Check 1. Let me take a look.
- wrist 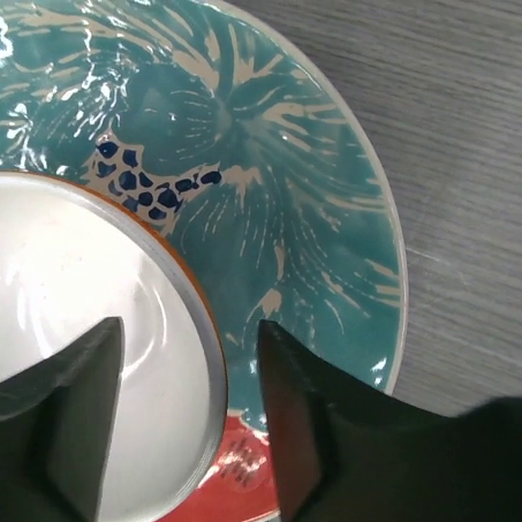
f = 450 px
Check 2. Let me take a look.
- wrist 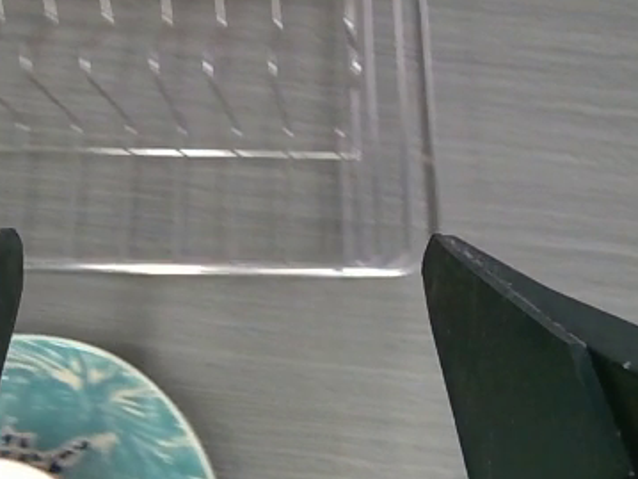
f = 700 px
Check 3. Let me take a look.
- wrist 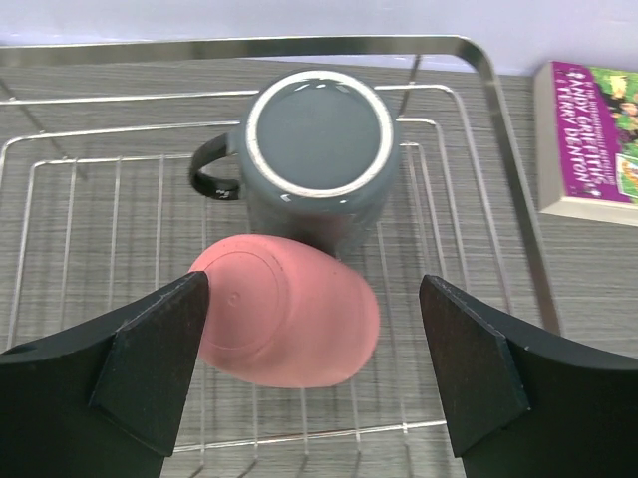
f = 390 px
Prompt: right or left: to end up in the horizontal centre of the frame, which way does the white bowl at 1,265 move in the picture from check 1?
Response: right

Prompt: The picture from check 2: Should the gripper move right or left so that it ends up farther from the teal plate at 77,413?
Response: right

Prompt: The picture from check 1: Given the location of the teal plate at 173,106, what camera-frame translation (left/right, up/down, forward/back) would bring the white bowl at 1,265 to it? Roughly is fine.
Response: 6 cm right / 5 cm up / 1 cm back

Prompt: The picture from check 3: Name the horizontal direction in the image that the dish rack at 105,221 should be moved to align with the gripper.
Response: right

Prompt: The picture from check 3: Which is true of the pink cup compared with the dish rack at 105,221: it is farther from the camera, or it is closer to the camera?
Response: closer

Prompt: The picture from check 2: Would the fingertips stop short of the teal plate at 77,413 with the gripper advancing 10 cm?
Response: no

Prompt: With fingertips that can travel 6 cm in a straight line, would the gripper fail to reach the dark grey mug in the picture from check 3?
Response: yes

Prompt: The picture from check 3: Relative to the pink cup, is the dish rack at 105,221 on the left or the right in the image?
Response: left

